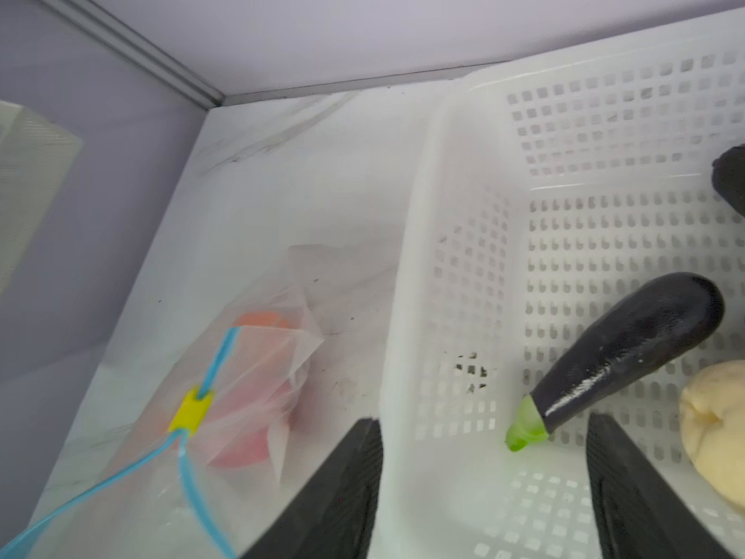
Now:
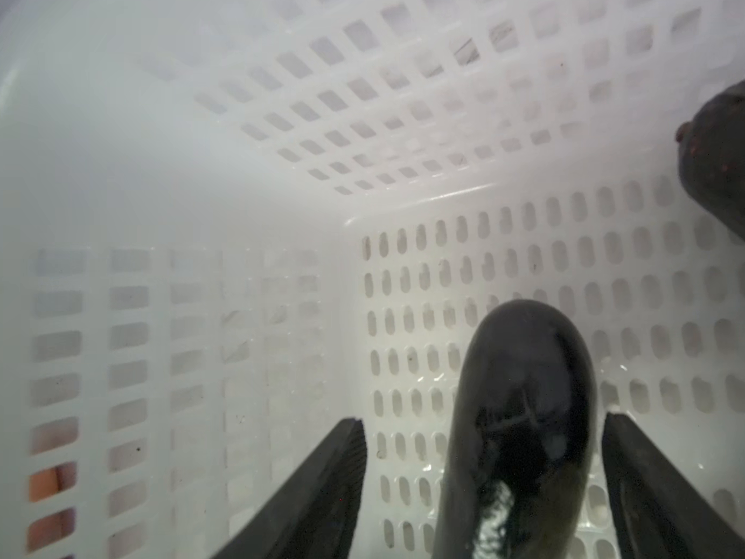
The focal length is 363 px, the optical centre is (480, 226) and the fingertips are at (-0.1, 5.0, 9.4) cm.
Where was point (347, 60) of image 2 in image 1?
[571, 111]
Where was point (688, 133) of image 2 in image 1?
[718, 161]
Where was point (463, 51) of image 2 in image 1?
[611, 117]
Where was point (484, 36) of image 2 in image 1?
[621, 113]
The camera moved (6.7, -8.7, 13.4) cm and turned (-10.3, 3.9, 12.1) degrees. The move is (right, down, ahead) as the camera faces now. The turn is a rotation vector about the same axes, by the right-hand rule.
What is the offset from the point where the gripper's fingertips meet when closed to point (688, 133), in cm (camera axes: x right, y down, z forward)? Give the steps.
Match in image 1: (718, 161)
Lens distortion: small, but non-square pixels can throw off triangulation
Depth ≈ 9.0 cm
Right of the camera = (x - centre x) × depth / focal length = (688 - 480) × 9.0 / 363 = 5.2 cm
Down from the camera = (y - centre y) × depth / focal length = (133 - 226) × 9.0 / 363 = -2.3 cm
From the fingertips = (right, down, depth) - fingertips = (5.2, -2.3, 9.0) - (-0.1, 5.0, 9.4) = (5.3, -7.3, -0.4) cm
Between the fingers? no
